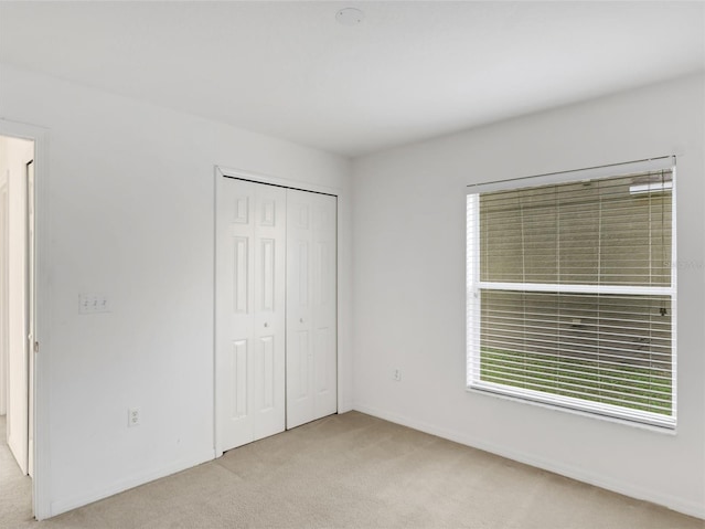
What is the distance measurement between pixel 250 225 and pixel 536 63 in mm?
2246

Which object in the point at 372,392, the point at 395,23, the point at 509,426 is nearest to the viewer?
the point at 395,23

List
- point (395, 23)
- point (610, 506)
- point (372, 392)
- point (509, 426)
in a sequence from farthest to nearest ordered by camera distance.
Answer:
point (372, 392) > point (509, 426) > point (610, 506) > point (395, 23)

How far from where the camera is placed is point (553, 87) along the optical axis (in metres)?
2.60

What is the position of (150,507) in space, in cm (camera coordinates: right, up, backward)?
(-116, -140, -251)

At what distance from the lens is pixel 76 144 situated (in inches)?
100

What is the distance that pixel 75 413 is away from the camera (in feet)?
8.28

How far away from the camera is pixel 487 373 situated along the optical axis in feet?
11.1

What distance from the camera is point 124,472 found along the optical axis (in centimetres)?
271

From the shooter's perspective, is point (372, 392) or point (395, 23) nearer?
point (395, 23)

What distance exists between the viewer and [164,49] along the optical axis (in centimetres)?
214

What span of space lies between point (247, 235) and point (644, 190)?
2.73 m

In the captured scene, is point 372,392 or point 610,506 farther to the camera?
point 372,392

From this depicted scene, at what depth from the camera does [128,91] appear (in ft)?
8.74

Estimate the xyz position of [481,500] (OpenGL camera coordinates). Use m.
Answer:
(0.77, -1.41, -2.60)

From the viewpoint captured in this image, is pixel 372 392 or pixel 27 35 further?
pixel 372 392

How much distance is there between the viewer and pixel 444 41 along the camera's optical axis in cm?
207

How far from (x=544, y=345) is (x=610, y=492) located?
0.95 m

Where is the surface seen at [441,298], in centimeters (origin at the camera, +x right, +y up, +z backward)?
(73, -28, -358)

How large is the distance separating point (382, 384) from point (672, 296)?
7.75ft

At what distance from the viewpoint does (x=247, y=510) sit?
2478 millimetres

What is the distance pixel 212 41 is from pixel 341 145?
6.08ft

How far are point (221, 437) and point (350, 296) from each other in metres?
1.72
